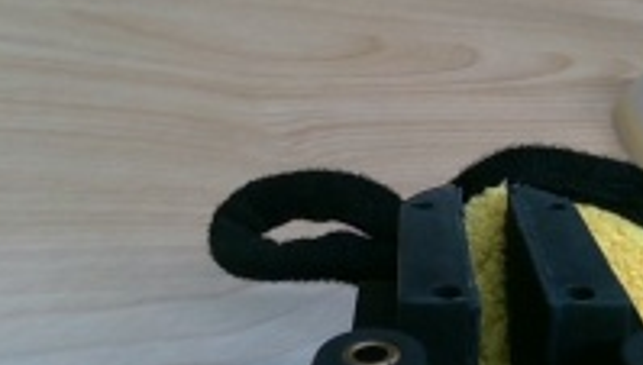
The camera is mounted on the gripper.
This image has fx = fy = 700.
depth reading for pixel (266, 121) (cm): 21.0
pixel (85, 230) depth value (cm): 16.9
depth of pixel (457, 37) (cm): 27.2
